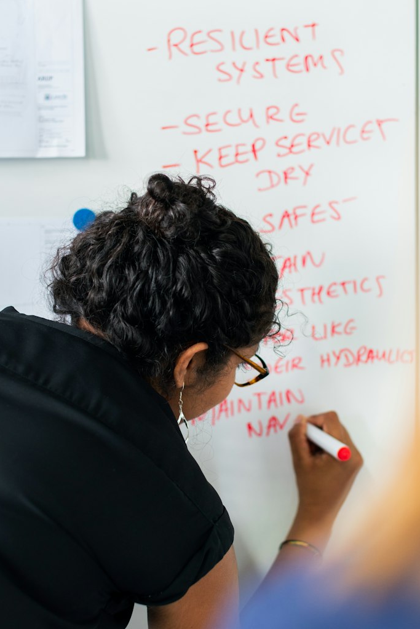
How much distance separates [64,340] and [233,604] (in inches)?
14.6

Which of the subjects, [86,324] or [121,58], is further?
[121,58]

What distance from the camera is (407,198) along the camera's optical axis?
0.92 m

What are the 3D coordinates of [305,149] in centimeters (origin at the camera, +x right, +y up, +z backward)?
(14, 24, -90)

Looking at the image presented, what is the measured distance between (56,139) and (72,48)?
0.41 feet

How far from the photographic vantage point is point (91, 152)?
2.93 feet

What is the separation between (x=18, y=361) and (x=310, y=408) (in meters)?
0.48

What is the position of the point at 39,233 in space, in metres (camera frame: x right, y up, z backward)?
(-0.24, 0.11, -0.90)

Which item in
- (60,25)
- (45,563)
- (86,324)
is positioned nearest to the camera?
(45,563)

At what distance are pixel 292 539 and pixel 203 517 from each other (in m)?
0.35

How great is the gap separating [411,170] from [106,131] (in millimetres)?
445

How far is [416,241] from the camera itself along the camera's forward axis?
0.93 meters

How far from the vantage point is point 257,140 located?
89 centimetres

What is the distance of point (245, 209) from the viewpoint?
35.6 inches

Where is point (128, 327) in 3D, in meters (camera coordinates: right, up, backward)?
(-0.09, -0.01, -0.68)

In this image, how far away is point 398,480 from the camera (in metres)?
0.29

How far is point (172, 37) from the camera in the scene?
0.86 metres

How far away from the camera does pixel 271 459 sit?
952mm

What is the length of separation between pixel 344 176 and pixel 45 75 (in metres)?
0.44

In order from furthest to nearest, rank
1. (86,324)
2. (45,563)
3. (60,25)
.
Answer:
(60,25)
(86,324)
(45,563)

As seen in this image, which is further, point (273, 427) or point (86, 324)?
point (273, 427)

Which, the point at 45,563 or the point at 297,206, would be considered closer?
the point at 45,563

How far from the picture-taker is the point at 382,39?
880 mm
